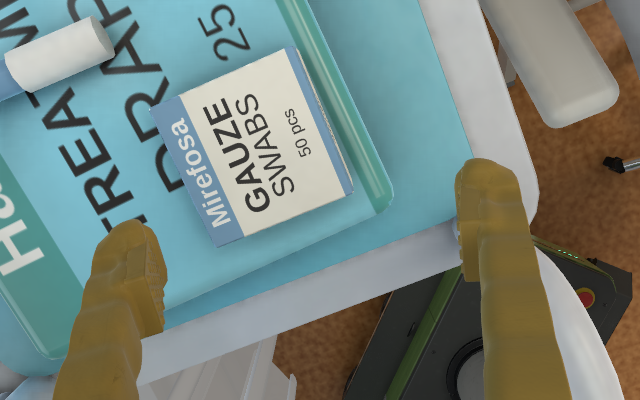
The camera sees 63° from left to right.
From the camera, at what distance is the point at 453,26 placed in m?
0.326

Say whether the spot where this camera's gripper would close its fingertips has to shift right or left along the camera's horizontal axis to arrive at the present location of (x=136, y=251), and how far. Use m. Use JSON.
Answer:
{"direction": "left", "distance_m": 0.050}

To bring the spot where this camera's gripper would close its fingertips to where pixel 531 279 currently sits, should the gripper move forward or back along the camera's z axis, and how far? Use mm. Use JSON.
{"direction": "back", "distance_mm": 68}

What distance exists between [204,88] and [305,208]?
74mm

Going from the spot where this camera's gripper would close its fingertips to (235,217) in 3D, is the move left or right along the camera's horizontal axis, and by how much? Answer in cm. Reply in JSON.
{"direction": "left", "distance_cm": 3.7}

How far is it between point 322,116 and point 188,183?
2.85 inches

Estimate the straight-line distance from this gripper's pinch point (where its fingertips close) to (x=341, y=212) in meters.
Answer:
0.117

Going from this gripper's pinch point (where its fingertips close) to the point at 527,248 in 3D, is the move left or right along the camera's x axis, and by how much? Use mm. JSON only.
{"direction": "right", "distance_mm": 50}

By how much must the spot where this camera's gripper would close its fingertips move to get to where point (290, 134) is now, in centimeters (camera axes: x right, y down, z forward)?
(-1.0, -3.9, 7.2)

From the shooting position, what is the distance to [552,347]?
85 millimetres

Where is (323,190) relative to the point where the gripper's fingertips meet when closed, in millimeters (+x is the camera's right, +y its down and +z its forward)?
(6, -12, 78)

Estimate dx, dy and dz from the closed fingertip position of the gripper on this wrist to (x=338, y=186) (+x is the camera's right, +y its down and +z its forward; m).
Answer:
(0.013, -0.014, 0.077)

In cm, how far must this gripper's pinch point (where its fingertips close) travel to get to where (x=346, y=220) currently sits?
12.0

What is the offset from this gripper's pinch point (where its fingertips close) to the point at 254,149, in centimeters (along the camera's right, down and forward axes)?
(-2.7, -3.2, 7.4)

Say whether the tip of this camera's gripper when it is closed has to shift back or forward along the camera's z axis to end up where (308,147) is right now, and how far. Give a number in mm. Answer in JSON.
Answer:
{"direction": "forward", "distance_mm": 73}

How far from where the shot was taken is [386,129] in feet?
1.110

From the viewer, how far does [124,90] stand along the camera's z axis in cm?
27.7

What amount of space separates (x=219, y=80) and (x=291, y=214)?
7.2 cm

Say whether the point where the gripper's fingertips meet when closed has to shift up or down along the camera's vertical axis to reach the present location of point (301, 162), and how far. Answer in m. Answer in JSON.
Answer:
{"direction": "up", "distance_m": 0.026}

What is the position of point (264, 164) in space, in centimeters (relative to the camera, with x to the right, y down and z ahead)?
(-2.7, -1.7, 24.9)
